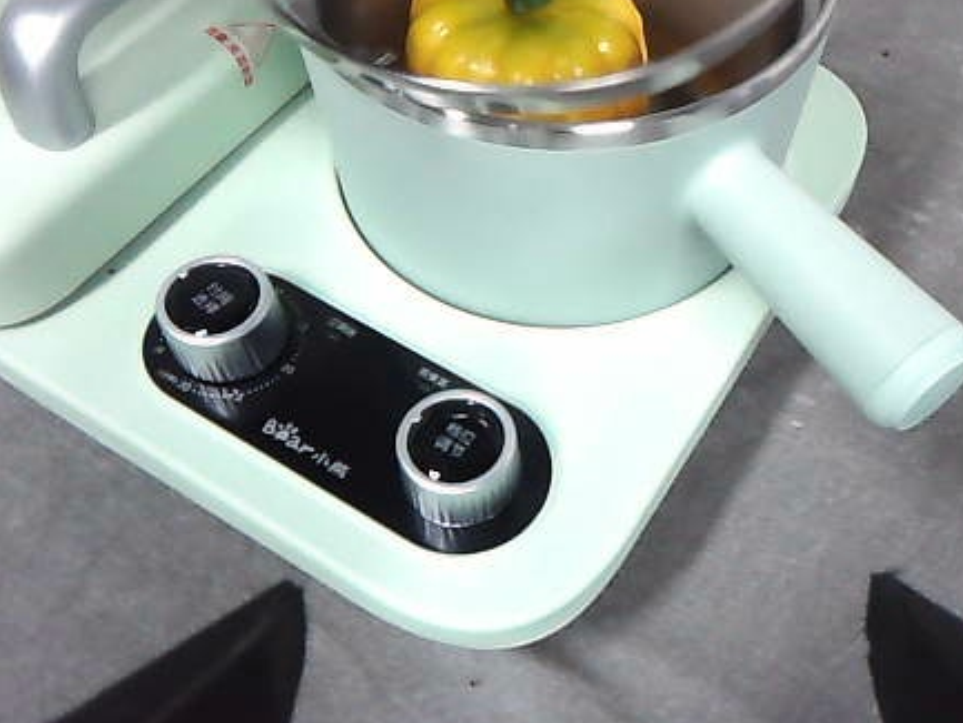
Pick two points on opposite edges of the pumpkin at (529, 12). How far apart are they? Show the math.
Physical size ≈ 7.5 cm
Endpoints: (410, 12), (639, 12)
Size in the image = 639 - 410 = 229 px
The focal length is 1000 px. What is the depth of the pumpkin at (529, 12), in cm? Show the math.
Distance = focal length * physical size / size in the image = 1000 * 7.5 / 229 = 32.8 cm
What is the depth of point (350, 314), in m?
0.317
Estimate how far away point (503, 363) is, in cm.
30.8
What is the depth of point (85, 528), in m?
0.333
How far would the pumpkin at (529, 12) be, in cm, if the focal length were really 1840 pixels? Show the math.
Distance = focal length * physical size / size in the image = 1840 * 7.5 / 229 = 60.3 cm
